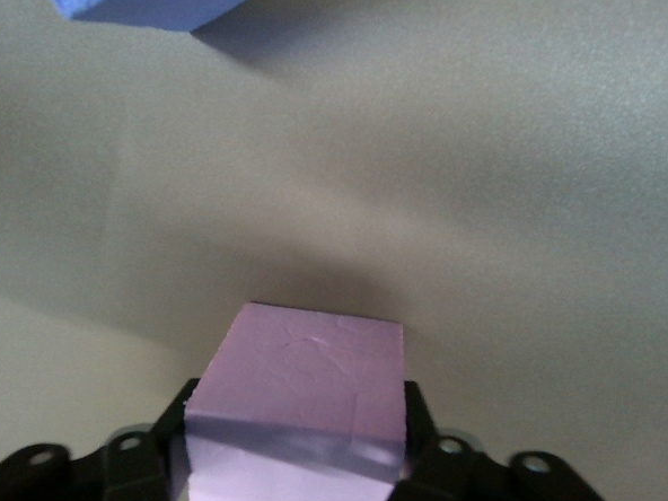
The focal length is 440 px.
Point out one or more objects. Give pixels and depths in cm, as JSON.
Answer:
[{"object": "pink cube", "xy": [304, 395], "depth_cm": 12.8}]

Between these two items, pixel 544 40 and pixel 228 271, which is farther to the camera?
pixel 228 271

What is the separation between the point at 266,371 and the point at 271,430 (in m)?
0.022

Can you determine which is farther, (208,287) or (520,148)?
(208,287)

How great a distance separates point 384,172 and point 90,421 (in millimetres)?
192

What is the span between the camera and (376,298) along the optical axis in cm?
16.9

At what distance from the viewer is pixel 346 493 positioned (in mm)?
124

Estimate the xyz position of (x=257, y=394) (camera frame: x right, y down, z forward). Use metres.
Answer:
(-0.022, 0.042, 0.127)

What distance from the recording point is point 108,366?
0.659ft

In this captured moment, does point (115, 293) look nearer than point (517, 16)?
No

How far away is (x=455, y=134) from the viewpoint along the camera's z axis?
0.141 metres

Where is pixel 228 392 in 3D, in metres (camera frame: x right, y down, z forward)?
(-0.031, 0.041, 0.126)

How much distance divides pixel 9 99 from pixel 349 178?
0.126m

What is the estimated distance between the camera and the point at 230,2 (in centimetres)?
12.6

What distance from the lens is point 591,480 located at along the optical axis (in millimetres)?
192

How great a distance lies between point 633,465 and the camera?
0.610 ft

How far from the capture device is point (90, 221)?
0.171 metres

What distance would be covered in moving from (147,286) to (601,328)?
0.178 m
